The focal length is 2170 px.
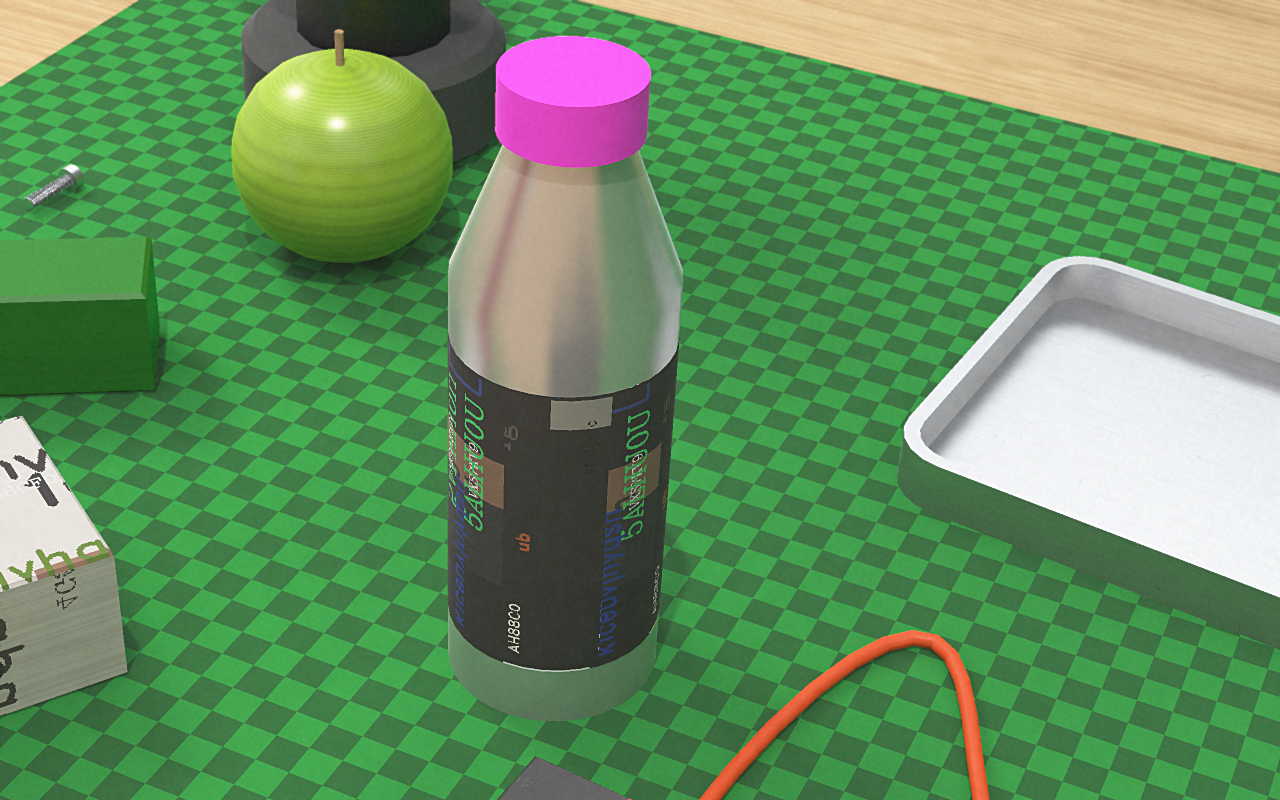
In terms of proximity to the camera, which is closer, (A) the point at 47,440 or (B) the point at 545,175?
(B) the point at 545,175

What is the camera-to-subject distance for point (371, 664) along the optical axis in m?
0.498

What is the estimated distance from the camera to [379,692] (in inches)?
19.32

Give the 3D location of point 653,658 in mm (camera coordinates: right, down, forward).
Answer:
(3, 60, 500)

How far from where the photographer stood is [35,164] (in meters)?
0.676

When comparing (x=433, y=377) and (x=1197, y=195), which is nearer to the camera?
(x=433, y=377)

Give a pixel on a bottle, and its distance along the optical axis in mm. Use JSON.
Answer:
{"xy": [561, 391], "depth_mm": 434}

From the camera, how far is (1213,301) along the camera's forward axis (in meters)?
0.618

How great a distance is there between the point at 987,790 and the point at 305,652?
158 mm

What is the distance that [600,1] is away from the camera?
2.357m

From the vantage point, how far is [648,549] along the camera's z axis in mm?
471

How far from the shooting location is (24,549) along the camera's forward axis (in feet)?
1.542

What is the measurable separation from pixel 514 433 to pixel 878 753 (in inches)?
4.51

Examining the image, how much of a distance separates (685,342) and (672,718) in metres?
0.153

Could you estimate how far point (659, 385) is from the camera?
0.446 metres

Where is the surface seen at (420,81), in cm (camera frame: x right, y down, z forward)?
(-6.4, -9.2, 62.7)

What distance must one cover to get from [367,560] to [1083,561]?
17.7 centimetres

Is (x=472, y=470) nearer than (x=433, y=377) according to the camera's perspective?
Yes
